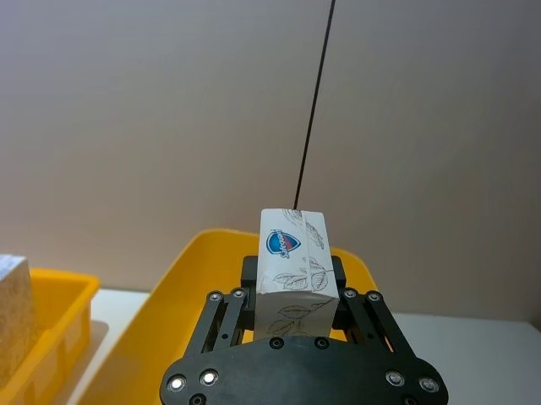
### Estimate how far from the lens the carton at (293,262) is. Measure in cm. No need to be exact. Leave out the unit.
15

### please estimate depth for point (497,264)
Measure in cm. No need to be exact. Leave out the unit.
50

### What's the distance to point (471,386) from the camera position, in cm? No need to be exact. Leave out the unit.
40

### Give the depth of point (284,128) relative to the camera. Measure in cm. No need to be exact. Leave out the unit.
41

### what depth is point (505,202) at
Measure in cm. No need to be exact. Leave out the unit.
46

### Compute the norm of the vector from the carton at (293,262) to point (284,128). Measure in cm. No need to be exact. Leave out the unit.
28

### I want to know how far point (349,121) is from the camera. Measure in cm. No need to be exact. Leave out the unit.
41

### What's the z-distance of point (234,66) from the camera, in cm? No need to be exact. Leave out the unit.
38

